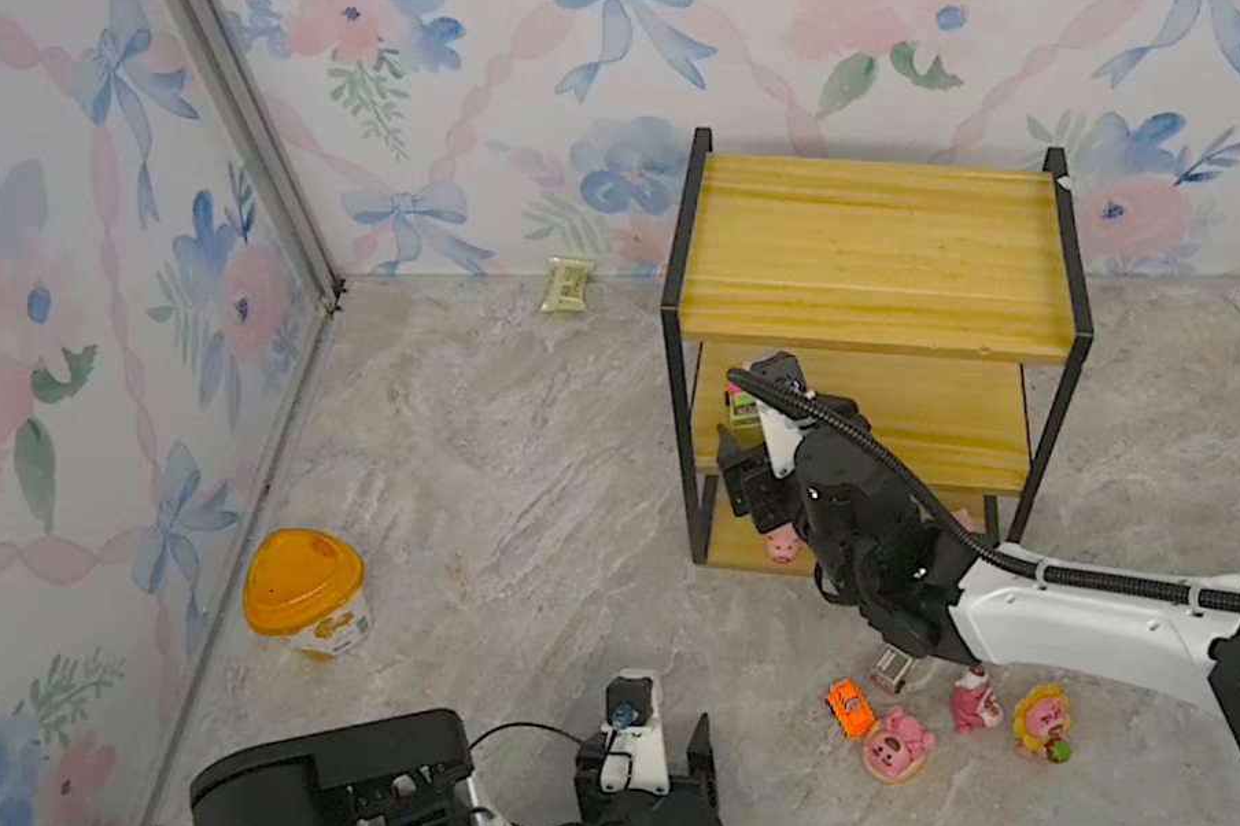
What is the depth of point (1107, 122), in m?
1.093
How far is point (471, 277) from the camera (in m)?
1.239
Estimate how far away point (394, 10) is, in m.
0.995
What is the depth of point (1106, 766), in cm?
87.5
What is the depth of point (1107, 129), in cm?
109.5
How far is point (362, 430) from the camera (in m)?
1.093
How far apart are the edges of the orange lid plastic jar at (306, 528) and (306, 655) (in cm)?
10.8
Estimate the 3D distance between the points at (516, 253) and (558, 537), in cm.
38.5
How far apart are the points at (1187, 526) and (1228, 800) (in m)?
0.266
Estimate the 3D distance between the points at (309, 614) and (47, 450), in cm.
23.0
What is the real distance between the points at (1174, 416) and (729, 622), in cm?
53.4
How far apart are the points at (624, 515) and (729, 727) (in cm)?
24.1
